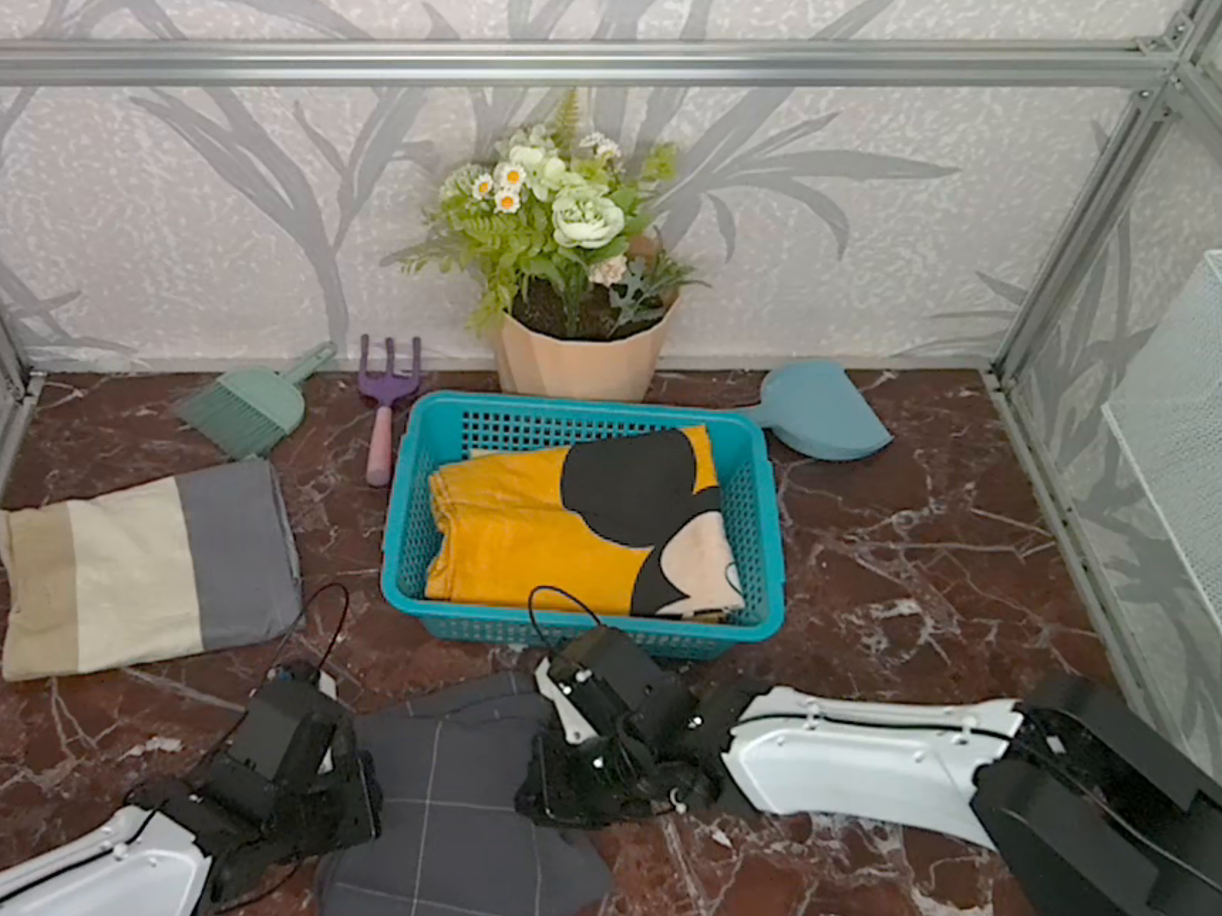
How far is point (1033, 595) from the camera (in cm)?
104.0
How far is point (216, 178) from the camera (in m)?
1.08
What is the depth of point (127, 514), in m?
1.07
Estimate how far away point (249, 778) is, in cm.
69.5
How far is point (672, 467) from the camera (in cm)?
103.8
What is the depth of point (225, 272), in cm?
117.4
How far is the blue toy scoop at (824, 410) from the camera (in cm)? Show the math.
Edge pixels: (763, 375), (884, 445)
Physical size: about 15.4 cm
Size in the image = sqrt((884 - 763)^2 + (445 - 375)^2) = 140 px
Focal length: about 1050 px
Distance from the camera = focal length * physical size / size in the image = 1050 * 15.4 / 140 = 115.5 cm
